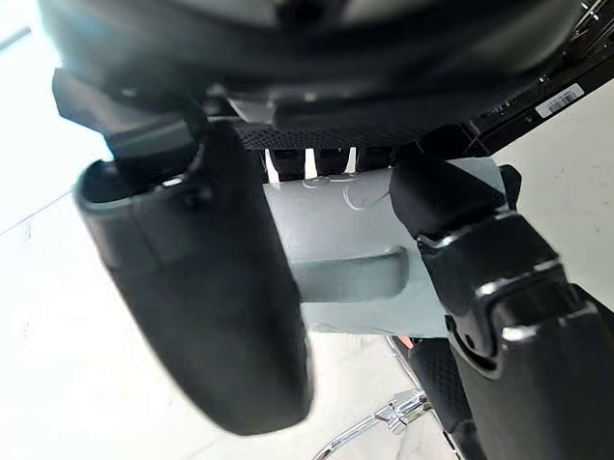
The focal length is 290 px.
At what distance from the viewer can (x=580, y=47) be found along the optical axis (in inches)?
12.35

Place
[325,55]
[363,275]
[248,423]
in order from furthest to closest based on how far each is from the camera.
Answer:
1. [363,275]
2. [248,423]
3. [325,55]

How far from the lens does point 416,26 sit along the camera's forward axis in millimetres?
40

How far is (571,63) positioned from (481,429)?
0.430 meters

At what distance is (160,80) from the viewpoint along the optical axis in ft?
0.154

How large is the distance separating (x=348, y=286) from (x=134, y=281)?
0.059 meters

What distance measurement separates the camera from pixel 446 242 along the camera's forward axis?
0.063m

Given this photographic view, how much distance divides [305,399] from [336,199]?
0.062 metres

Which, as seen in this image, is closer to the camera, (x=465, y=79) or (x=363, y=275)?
(x=465, y=79)

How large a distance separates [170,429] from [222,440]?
4.59 inches

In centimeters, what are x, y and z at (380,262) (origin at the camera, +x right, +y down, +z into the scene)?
(2.2, 1.0, 8.9)

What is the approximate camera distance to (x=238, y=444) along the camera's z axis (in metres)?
0.620

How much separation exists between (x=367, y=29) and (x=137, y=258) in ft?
0.158

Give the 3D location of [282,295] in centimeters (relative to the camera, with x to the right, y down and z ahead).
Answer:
(-0.5, 1.4, 6.1)

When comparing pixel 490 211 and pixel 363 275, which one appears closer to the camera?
pixel 490 211

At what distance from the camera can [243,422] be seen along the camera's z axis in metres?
0.065

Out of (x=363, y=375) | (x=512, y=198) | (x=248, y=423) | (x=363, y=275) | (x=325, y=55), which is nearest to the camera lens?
(x=325, y=55)

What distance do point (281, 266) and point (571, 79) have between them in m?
0.430

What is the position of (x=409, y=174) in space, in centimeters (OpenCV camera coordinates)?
(2.8, -1.6, 8.1)

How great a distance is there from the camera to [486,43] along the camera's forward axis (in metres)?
0.042

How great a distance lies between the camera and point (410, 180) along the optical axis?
3.12 inches

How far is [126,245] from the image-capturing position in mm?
46
